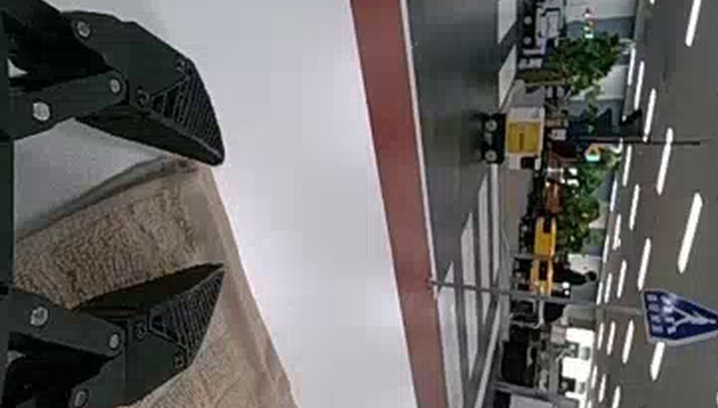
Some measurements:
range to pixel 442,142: 12.4 feet
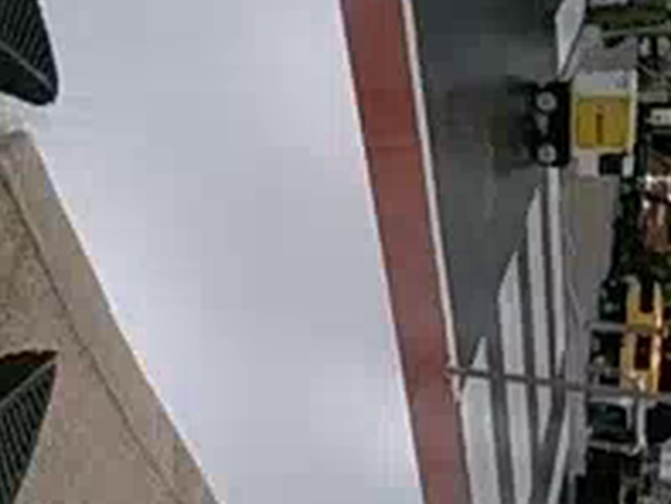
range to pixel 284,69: 1.1 feet
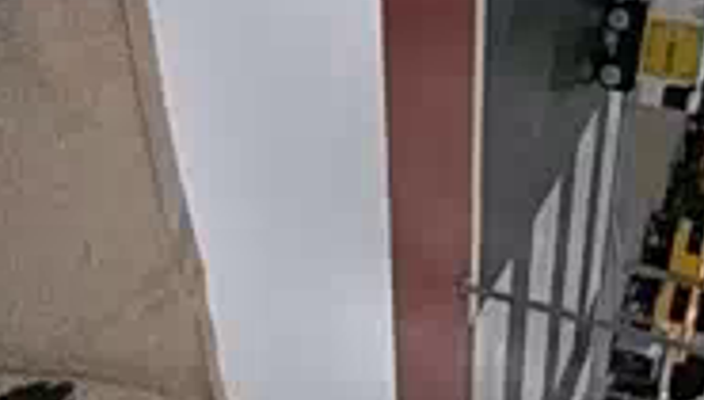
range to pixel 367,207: 1.9 feet
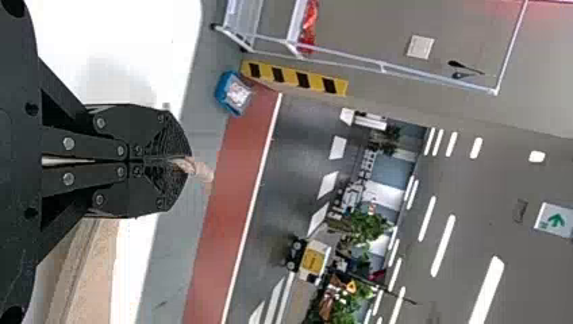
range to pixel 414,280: 23.7 feet
